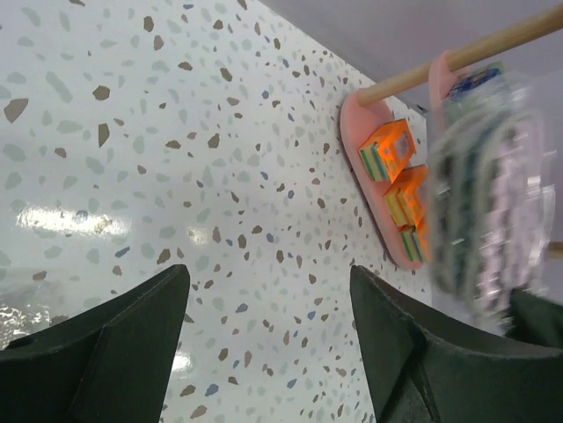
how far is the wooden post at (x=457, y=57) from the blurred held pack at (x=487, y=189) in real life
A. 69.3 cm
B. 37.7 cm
B. 37.7 cm

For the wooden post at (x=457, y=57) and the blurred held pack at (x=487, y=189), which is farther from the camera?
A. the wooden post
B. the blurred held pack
A. the wooden post

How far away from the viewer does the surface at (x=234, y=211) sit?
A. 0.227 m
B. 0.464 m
B. 0.464 m

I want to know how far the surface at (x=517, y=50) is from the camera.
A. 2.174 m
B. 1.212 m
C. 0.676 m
C. 0.676 m

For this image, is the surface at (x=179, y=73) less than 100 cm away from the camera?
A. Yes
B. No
A. Yes

